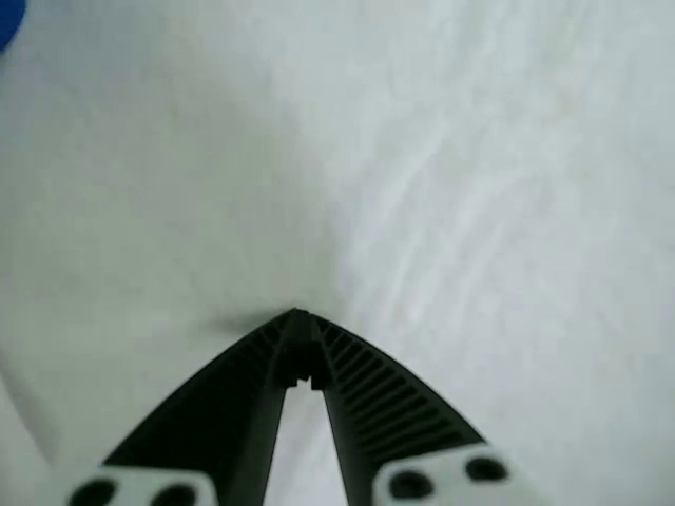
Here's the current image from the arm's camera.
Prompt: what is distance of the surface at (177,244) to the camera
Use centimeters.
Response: ~12.1 centimeters

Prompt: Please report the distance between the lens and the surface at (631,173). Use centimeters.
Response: ~11.6 centimeters

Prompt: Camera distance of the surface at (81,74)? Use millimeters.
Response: ~112 millimeters

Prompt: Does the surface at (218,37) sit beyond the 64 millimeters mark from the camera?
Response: yes

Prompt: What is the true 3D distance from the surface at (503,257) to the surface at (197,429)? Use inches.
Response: ~3.2 inches

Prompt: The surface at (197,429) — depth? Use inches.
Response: ~3.4 inches

